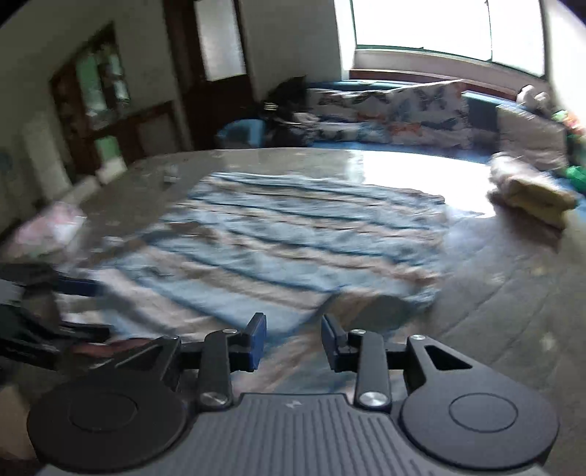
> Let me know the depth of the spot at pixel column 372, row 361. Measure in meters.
About 0.07 metres.
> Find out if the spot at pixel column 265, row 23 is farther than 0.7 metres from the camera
Yes.
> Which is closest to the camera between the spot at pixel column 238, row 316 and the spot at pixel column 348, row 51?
It looks like the spot at pixel column 238, row 316 is nearer.
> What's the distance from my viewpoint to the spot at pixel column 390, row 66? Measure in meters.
It's 1.96 metres away.
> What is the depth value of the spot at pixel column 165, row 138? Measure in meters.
I'd estimate 2.60 metres.
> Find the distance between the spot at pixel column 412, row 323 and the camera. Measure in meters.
Around 0.22 metres.
